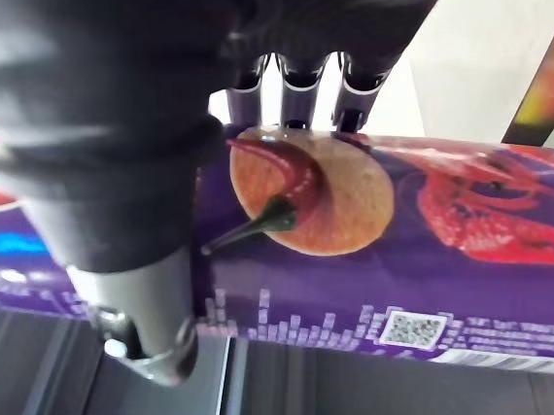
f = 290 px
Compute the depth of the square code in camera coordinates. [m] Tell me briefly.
That's 0.083 metres.

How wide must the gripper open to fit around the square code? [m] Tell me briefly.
About 0.016 metres.

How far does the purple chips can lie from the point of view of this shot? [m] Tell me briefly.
It's 0.080 metres away.

